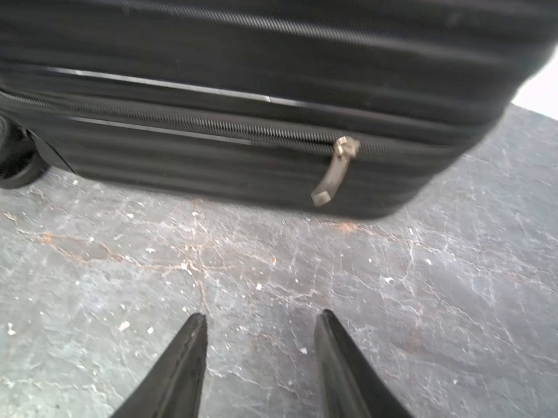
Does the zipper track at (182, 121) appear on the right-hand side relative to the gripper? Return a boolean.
False

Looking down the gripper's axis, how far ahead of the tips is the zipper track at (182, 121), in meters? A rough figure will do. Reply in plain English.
To be level with the zipper track at (182, 121), the gripper must still advance 0.08 meters.

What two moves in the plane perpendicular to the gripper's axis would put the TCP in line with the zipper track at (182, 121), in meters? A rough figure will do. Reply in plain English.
The alignment correction needed for the zipper track at (182, 121) in the gripper's frame is 0.05 meters to the left and 0.06 meters up.

